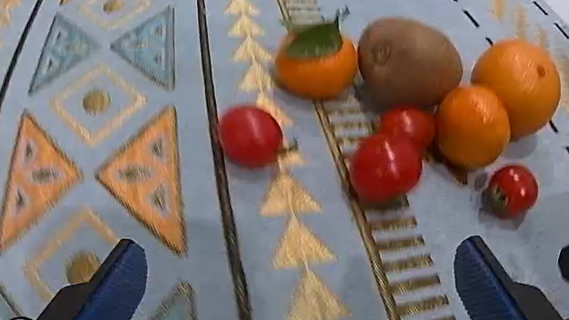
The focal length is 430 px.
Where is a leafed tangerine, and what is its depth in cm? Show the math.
Position in the image: (317, 64)
Opposite edges: (273, 77), (355, 47)
Span in the image = √((355 − 273)² + (77 − 47)²) = 87 px
True span ≈ 4.9 cm
Distance = focal length × true span / span in the image = 430 × 4.9 / 87 = 24.2 cm
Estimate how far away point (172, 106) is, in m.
0.226
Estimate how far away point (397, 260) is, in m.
0.184
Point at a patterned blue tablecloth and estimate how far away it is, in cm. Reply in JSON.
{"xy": [106, 75], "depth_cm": 23.5}
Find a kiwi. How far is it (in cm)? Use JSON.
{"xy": [409, 60], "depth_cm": 21.4}
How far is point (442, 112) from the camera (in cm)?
21.1
